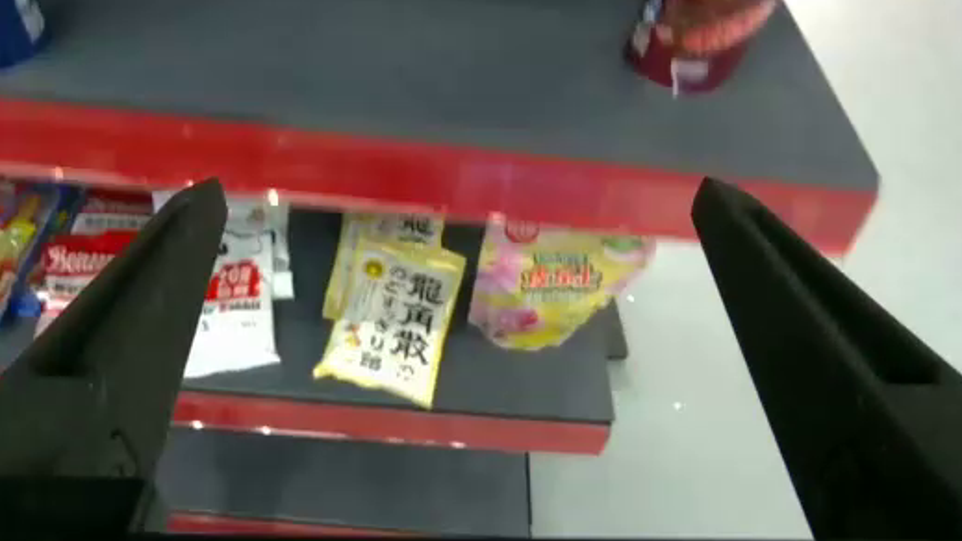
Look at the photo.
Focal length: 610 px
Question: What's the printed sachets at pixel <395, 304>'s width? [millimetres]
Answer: ~122 millimetres.

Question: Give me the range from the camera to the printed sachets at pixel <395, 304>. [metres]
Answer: ~0.714 metres.

